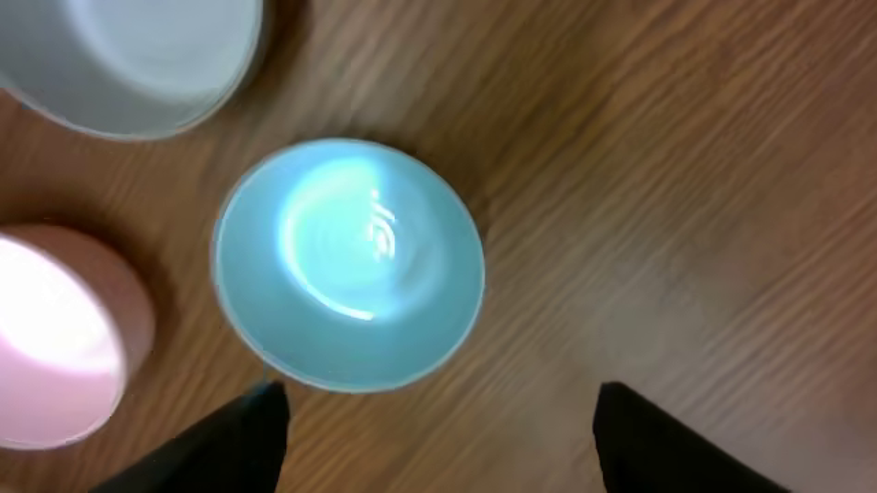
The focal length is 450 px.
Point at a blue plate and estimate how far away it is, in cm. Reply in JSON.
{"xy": [348, 254], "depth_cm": 24.8}
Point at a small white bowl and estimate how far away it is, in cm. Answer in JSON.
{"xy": [126, 67], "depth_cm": 22.1}
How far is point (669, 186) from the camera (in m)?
0.238
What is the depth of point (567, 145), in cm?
23.2
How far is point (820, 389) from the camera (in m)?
0.280
